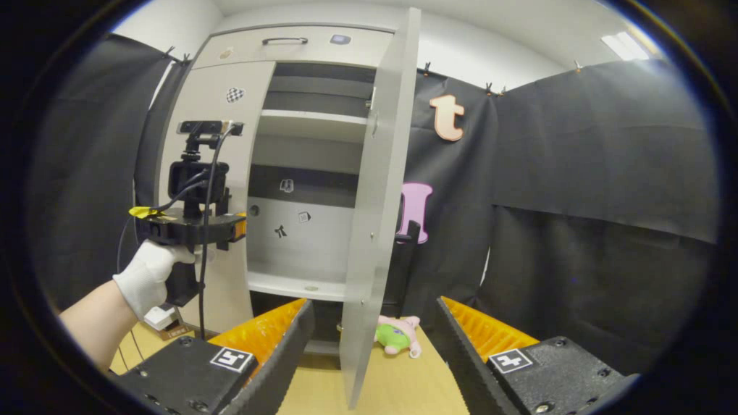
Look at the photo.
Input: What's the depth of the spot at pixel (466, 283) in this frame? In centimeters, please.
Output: 44.7
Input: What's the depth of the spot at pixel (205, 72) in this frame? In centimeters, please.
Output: 14.5
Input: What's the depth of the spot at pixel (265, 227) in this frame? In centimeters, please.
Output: 29.1
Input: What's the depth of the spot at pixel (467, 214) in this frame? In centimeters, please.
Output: 43.3
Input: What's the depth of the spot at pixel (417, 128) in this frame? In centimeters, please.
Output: 40.2
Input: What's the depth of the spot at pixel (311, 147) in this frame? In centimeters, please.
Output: 28.5
